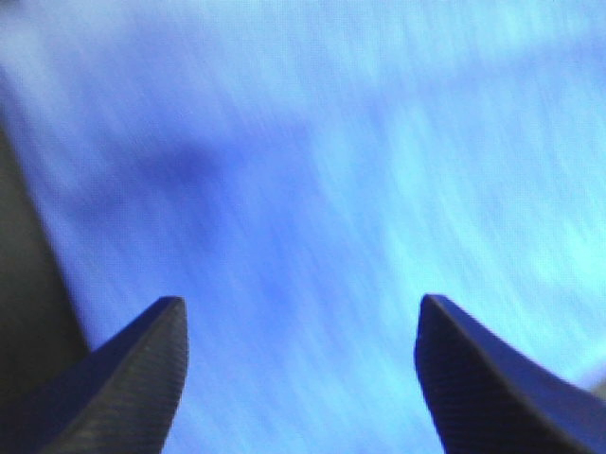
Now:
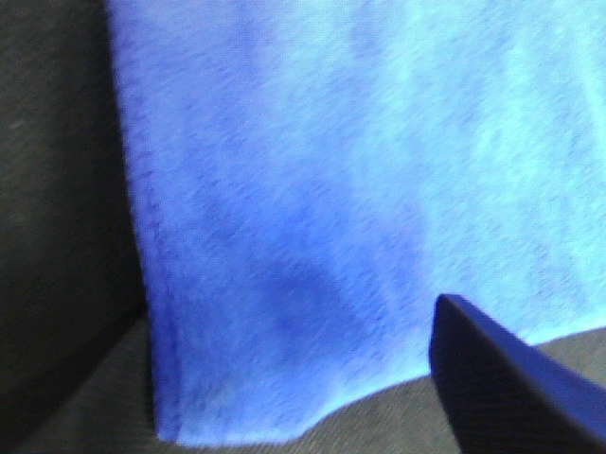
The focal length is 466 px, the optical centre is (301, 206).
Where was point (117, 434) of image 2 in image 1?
on the gripper
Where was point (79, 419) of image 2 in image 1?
on the gripper
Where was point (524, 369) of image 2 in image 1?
on the gripper
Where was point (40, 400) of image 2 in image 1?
on the gripper
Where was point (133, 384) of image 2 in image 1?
on the gripper
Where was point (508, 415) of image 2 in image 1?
on the gripper
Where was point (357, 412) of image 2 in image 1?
out of view
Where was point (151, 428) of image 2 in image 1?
on the gripper
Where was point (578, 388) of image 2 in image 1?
on the gripper
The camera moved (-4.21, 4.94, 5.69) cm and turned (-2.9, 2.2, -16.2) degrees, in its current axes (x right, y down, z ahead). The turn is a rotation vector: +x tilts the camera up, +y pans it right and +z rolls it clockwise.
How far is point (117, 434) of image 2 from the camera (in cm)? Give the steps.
In image 1: it moves with the camera, so can't triangulate
Depth by eye: about 8.8 cm
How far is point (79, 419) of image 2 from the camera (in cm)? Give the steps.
In image 1: it moves with the camera, so can't triangulate
Depth by eye: about 7.2 cm
